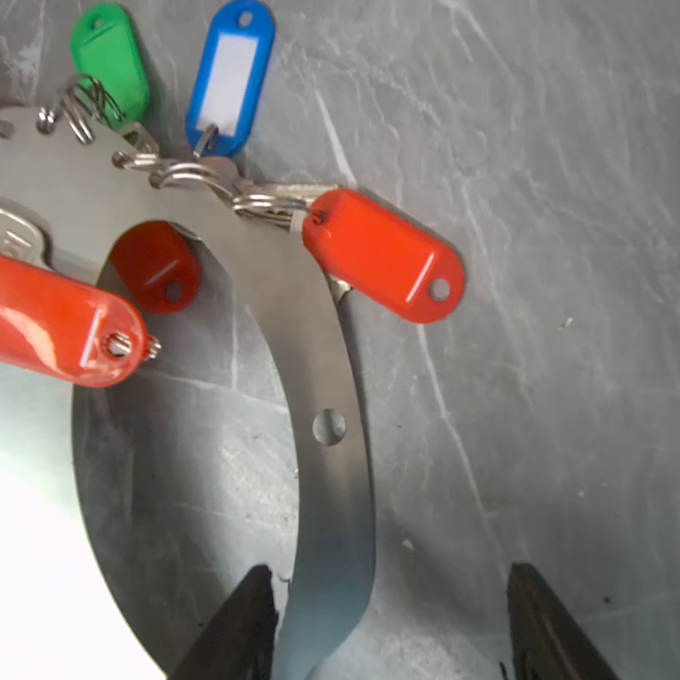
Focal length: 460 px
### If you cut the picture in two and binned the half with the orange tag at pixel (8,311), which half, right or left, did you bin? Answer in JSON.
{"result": "left"}

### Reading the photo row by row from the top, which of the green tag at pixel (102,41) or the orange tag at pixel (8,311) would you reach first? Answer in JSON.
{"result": "the green tag"}

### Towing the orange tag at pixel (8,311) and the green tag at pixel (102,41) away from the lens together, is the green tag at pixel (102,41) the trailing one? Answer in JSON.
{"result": "no"}

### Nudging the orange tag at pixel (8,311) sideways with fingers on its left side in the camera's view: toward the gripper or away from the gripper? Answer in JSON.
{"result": "toward the gripper"}

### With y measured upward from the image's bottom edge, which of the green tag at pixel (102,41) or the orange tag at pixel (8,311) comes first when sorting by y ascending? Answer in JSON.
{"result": "the orange tag"}

